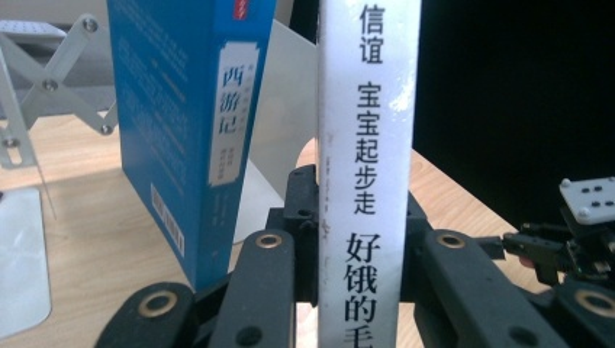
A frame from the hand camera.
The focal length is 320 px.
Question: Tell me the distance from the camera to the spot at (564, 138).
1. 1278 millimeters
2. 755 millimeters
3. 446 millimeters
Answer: 2. 755 millimeters

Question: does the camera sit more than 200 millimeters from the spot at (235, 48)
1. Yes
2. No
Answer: 2. No

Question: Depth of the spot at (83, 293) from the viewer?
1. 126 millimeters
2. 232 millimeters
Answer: 2. 232 millimeters

